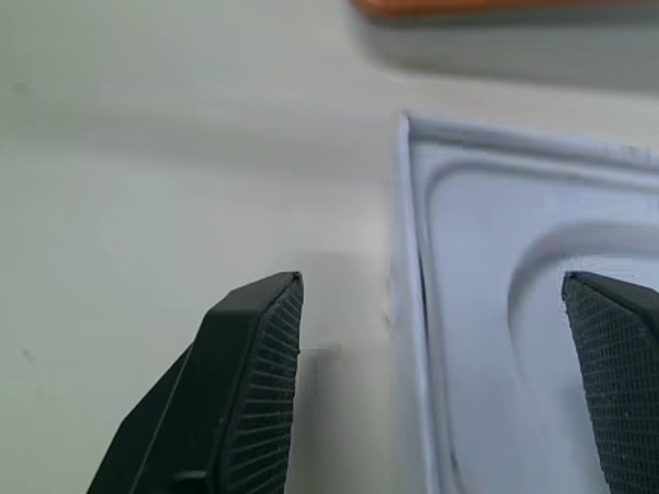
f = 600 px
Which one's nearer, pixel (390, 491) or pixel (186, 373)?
pixel (186, 373)
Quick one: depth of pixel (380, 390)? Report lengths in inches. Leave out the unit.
4.2
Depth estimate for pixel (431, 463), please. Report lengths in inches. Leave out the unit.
3.8
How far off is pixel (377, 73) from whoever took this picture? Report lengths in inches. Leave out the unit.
6.4
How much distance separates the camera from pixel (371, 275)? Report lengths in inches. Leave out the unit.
4.8
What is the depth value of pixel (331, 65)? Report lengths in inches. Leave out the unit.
6.4
